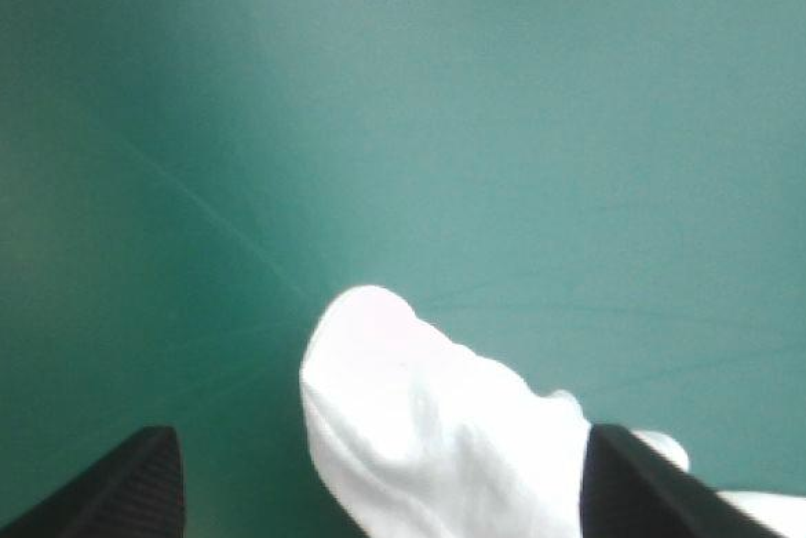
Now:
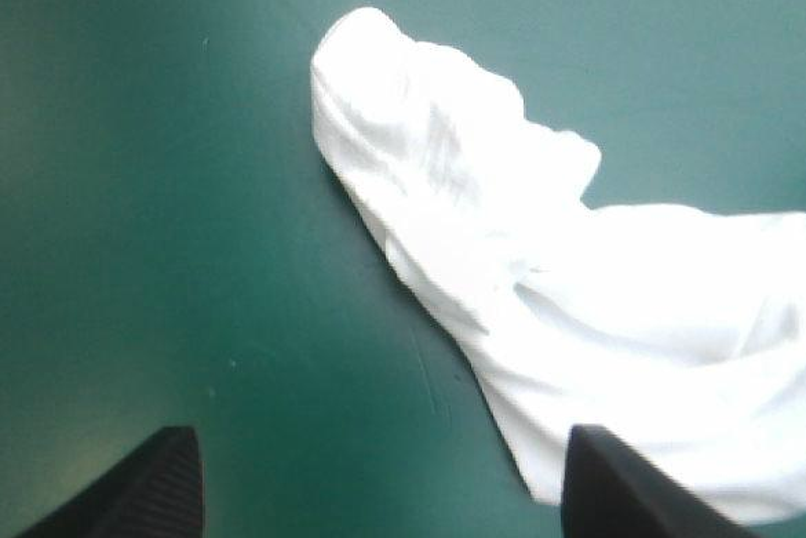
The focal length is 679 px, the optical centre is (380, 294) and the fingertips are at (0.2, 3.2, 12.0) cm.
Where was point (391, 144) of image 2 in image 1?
[412, 485]
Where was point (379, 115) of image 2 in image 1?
[393, 444]
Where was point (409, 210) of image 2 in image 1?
out of view
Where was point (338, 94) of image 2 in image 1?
[339, 418]
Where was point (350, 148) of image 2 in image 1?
[358, 483]
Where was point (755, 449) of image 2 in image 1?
out of view
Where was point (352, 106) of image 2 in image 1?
[358, 434]
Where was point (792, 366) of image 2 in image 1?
out of view
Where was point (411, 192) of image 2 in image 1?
out of view
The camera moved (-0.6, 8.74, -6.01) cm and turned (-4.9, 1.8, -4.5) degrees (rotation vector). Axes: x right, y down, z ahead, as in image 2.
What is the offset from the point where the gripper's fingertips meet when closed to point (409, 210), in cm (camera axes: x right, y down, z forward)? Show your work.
In image 1: out of view, so can't triangulate
Depth: about 26.8 cm
Right of the camera = (x - centre x) * depth / focal length = (409 - 380) * 26.8 / 679 = 1.1 cm
Down from the camera = (y - centre y) * depth / focal length = (210 - 294) * 26.8 / 679 = -3.3 cm
From the fingertips = (right, down, depth) - fingertips = (1.1, -3.3, 26.8) - (0.2, 3.2, 12.0) = (0.9, -6.5, 14.8) cm
Would the fingertips close on that exact spot? no
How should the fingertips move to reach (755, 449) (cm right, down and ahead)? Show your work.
In image 1: out of view, so can't triangulate
Depth: about 26.7 cm
Right of the camera: about 14.6 cm
Down from the camera: about 6.0 cm
From the fingertips = (right, down, depth) - fingertips = (14.6, 6.0, 26.7) - (0.2, 3.2, 12.0) = (14.4, 2.8, 14.7) cm
Would the fingertips close on that exact spot? no
